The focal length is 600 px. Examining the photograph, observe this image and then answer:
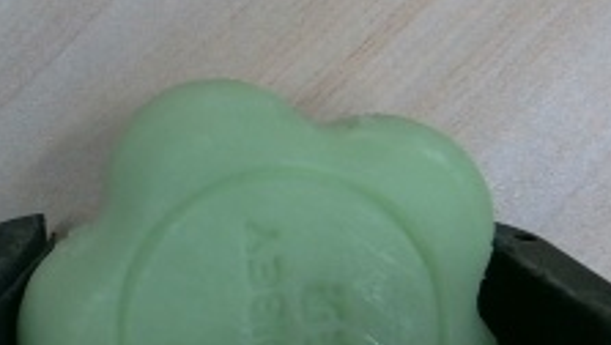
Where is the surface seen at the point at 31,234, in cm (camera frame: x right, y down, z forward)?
(-3.9, 0.9, 8.0)

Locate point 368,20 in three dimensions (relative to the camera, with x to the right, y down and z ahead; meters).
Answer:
(0.011, -0.027, 0.112)

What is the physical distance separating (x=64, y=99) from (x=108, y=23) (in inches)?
0.62

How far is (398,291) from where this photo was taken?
0.231 feet

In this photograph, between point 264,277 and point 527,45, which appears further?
point 527,45

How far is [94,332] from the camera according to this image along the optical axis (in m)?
0.06

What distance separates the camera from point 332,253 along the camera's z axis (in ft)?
0.22

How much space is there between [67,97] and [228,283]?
55 millimetres

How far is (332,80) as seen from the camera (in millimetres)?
110

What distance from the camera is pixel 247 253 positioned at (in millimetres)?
66

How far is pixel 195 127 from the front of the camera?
6.9 cm

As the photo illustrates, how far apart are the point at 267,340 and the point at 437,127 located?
0.06 m

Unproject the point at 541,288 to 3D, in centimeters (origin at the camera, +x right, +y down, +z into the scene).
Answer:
(3.0, 1.5, 8.2)

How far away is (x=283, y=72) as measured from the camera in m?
0.11

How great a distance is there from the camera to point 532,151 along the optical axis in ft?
0.38

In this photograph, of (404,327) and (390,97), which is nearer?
(404,327)

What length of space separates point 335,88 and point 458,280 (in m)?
0.05

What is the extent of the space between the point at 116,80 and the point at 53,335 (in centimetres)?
5.2

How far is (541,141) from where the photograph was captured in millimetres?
116

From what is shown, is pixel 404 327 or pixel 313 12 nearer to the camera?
pixel 404 327
